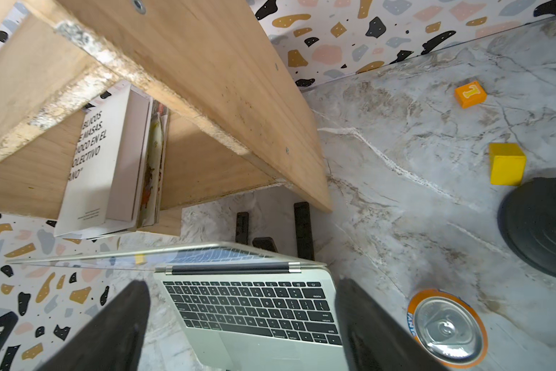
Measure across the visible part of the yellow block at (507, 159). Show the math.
True span ≈ 5.5 cm
Edge pixels: (507, 143), (507, 185)
Span in pixels = 185 − 143 = 42 px
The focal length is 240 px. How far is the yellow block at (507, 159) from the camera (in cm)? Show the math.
Distance from the camera = focal length × true span ÷ span in pixels = 240 × 5.5 ÷ 42 = 31.4 cm
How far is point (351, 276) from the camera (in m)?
0.40
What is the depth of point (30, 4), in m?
0.10
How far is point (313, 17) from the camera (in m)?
0.42
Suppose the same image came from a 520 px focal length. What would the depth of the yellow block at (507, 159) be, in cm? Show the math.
Distance from the camera = focal length × true span ÷ span in pixels = 520 × 5.5 ÷ 42 = 68.1 cm
